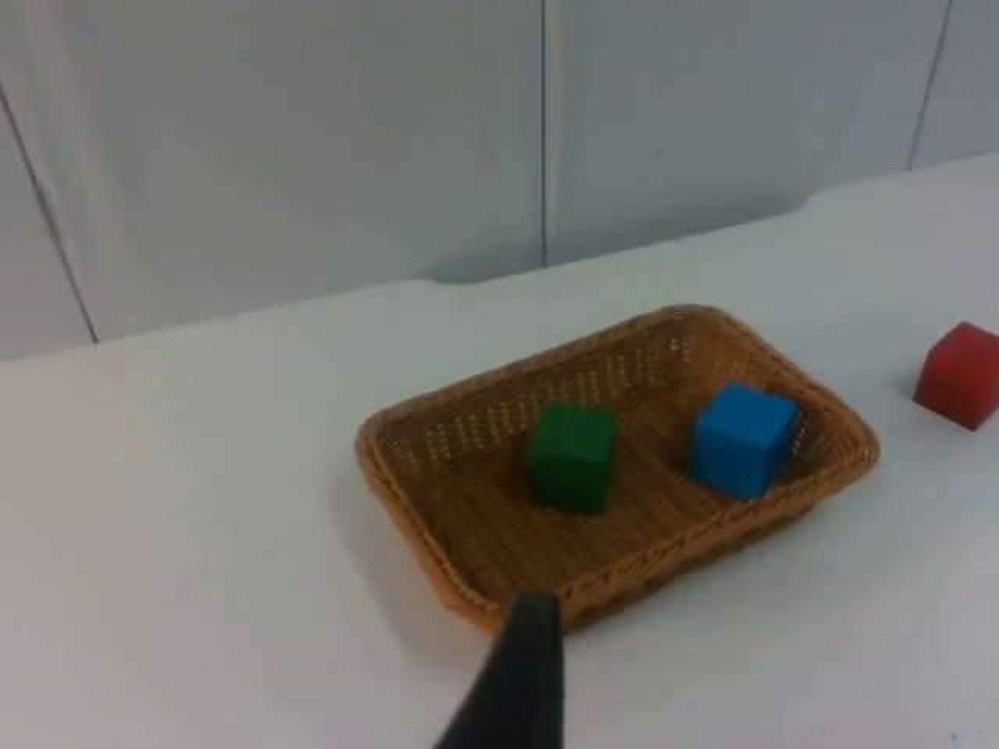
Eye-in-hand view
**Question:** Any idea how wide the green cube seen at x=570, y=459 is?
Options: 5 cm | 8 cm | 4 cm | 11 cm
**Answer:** 5 cm

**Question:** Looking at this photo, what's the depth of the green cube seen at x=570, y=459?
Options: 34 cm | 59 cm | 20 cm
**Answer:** 59 cm

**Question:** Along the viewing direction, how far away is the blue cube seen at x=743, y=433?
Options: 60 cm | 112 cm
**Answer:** 60 cm

